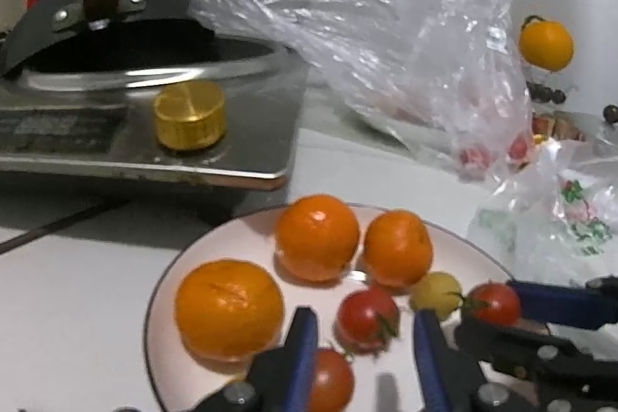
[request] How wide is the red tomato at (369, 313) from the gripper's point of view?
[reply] ~27 mm
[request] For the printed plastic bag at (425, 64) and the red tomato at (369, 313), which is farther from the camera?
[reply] The printed plastic bag
